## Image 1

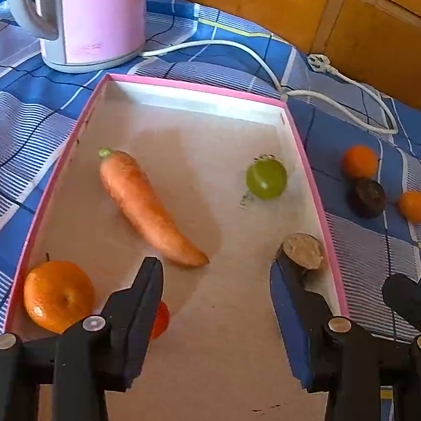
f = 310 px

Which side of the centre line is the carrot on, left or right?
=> Left
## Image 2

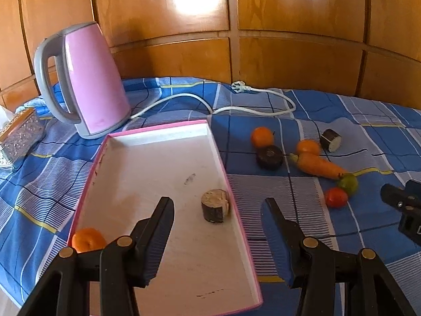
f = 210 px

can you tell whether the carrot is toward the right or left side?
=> Right
